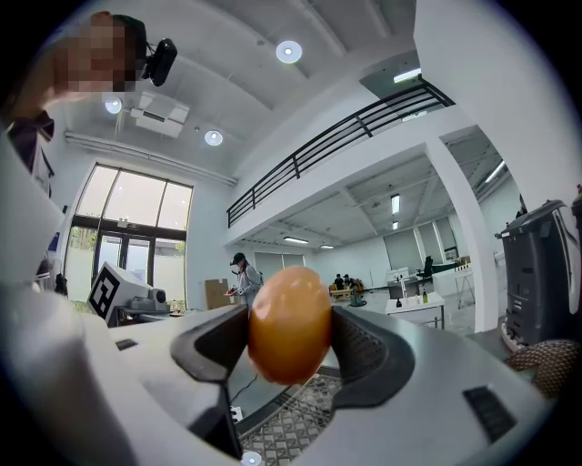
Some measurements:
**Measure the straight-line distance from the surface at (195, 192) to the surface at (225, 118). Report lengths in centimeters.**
Approximately 236.4 centimeters

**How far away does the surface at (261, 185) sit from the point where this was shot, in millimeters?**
Approximately 3383 millimeters

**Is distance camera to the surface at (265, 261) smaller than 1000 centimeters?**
Yes

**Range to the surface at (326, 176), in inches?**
Approximately 77.5 inches

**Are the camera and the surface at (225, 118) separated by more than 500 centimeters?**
No

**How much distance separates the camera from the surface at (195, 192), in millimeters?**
Approximately 3615 millimeters

